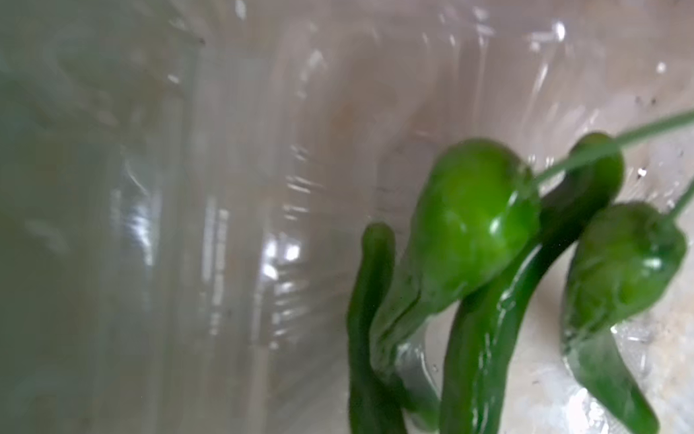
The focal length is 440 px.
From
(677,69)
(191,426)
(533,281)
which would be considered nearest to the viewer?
(533,281)

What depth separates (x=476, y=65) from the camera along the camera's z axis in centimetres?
14.0

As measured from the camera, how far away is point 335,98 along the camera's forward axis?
14.8 cm

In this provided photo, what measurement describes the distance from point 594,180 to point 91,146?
5.87 inches

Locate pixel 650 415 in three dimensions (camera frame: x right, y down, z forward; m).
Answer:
(0.097, 0.060, 0.120)

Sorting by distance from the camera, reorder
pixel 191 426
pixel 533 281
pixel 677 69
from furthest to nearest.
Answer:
pixel 191 426
pixel 677 69
pixel 533 281

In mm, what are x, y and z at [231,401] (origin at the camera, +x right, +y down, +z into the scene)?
(-35, 56, 153)

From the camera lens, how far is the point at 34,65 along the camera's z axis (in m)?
0.167

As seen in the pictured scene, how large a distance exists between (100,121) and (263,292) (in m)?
0.069

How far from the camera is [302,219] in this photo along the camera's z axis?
0.150 m

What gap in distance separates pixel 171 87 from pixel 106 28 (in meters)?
0.024

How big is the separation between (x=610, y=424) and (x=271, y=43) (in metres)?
0.159

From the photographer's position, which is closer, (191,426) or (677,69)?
(677,69)

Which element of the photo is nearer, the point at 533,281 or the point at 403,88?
the point at 533,281

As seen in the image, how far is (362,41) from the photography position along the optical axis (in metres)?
0.147

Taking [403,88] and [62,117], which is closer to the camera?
[403,88]

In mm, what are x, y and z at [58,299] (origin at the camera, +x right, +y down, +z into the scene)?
(-86, 25, 165)

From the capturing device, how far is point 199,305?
15.6cm

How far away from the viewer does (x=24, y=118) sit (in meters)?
0.167

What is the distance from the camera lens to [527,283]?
0.269 feet

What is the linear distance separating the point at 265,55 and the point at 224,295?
7.1 cm

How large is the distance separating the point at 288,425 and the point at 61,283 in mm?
81

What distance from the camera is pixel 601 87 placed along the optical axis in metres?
0.131
